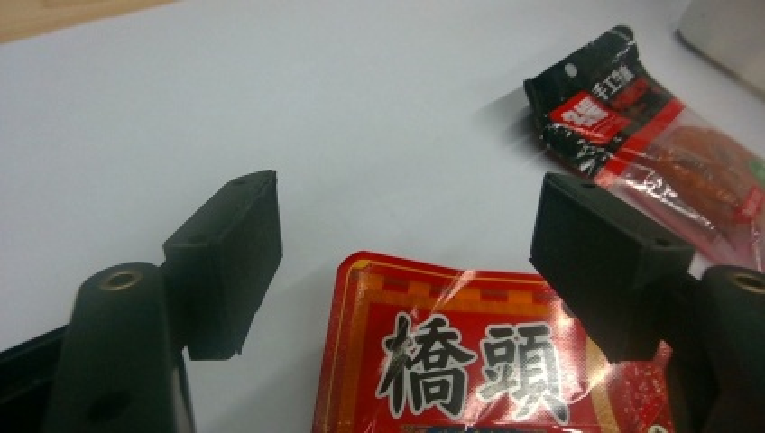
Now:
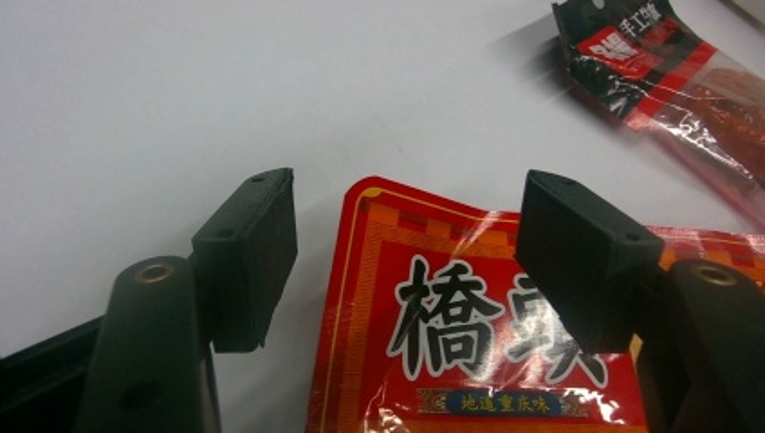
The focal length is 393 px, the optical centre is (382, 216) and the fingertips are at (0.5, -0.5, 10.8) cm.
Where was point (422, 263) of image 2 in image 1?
[405, 319]
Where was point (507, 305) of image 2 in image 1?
[479, 353]
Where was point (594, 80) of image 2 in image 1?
[565, 145]
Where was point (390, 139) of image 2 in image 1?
[383, 207]
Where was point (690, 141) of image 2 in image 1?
[654, 196]
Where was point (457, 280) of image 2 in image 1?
[436, 332]
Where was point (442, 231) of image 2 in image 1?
[423, 291]
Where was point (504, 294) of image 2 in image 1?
[476, 343]
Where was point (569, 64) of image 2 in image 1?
[542, 131]
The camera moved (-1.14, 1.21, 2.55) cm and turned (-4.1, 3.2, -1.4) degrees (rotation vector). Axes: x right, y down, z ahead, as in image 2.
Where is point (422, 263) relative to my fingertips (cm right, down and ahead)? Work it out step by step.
Same point in image 1: (405, 319)
Lens distortion: small
Without the rotation = (405, 319) rotated by (4.1, -3.2, 1.4) degrees = (381, 290)
Shift in x = 381 − 422 = -41 px
Pixels from centre = 381 − 382 = -1 px
Depth = (focal length × move right − pixels from centre × move ahead) ÷ shift = (393 × (-1.14) − (-1) × 2.55) ÷ (-41) = (-448.02 − (-2.55)) ÷ (-41) = -445.47 ÷ (-41) = 10.9 cm
Right of the camera = (x − centre x) × depth ÷ focal length = (422 − 382) × 10.9 ÷ 393 = 1.1 cm
Down from the camera = (y − centre y) × depth ÷ focal length = (263 − 216) × 10.9 ÷ 393 = 1.3 cm
Offset = (right, down, depth) − fingertips = (1.1, 1.3, 10.9) − (0.5, -0.5, 10.8) = (0.6, 1.8, 0.1) cm
Between the fingers? maybe
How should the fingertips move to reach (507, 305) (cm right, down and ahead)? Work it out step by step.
Same point in image 1: (479, 353)
Lens distortion: small
Without the rotation = (479, 353) rotated by (4.1, -3.2, 1.4) degrees = (451, 323)
Shift in x = 451 − 507 = -56 px
Pixels from centre = 451 − 382 = 69 px
Depth = (focal length × move right − pixels from centre × move ahead) ÷ shift = (393 × (-1.14) − 69 × 2.55) ÷ (-56) = (-448.02 − 175.95) ÷ (-56) = -623.97 ÷ (-56) = 11.1 cm
Right of the camera = (x − centre x) × depth ÷ focal length = (507 − 382) × 11.1 ÷ 393 = 3.5 cm
Down from the camera = (y − centre y) × depth ÷ focal length = (305 − 216) × 11.1 ÷ 393 = 2.5 cm
Offset = (right, down, depth) − fingertips = (3.5, 2.5, 11.1) − (0.5, -0.5, 10.8) = (3.0, 3.0, 0.3) cm
Between the fingers? no
